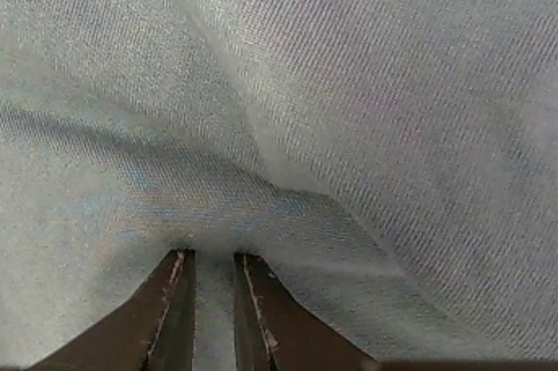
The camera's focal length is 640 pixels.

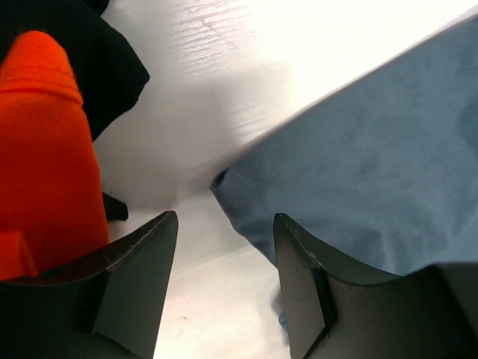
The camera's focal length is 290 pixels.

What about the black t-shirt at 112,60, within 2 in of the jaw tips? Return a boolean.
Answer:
False
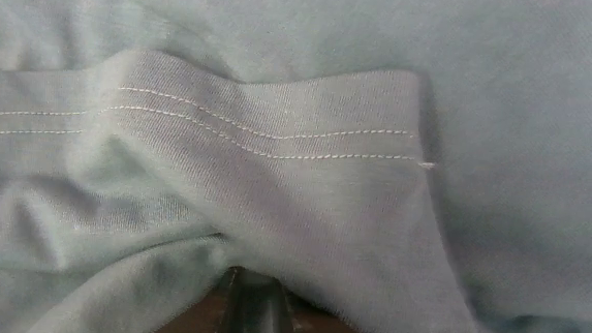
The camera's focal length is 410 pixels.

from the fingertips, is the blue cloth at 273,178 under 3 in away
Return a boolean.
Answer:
True
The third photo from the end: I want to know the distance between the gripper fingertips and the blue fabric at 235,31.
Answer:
Around 2 in
